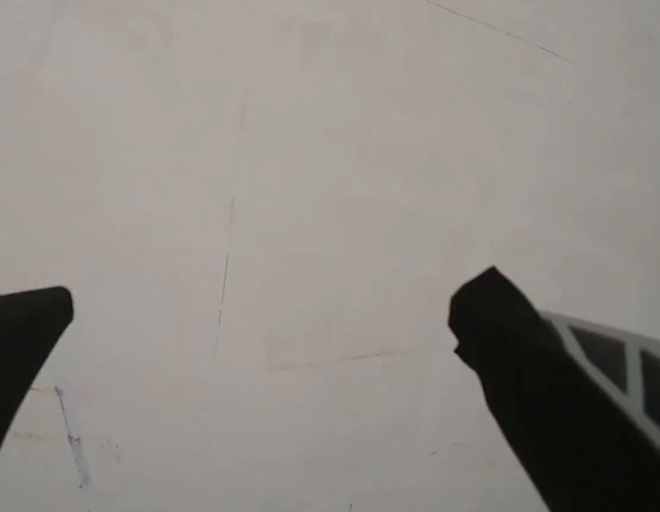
> depth from camera for the point at (166, 324)
A rough figure will do. Answer in a sentence.
As far as I can tell, the point at (166, 324) is 24 cm from the camera.
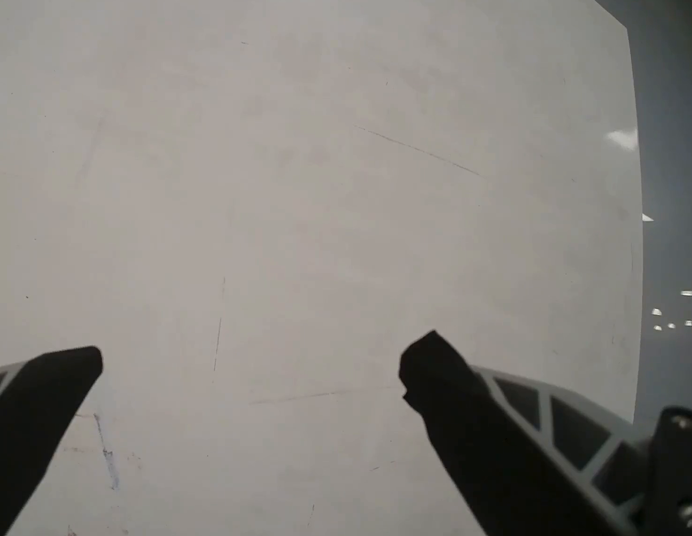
> depth from camera for the point at (680, 286)
A rough figure will do. Answer in a sentence.
As far as I can tell, the point at (680, 286) is 124 cm from the camera.
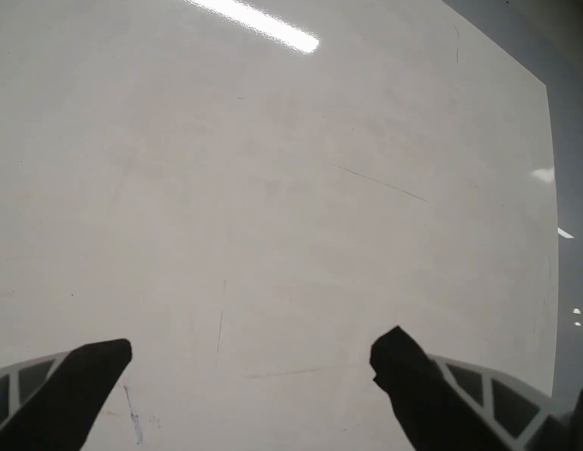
> depth from camera for the point at (198, 126)
A rough figure will do. Answer in a sentence.
As far as I can tell, the point at (198, 126) is 24 cm from the camera.
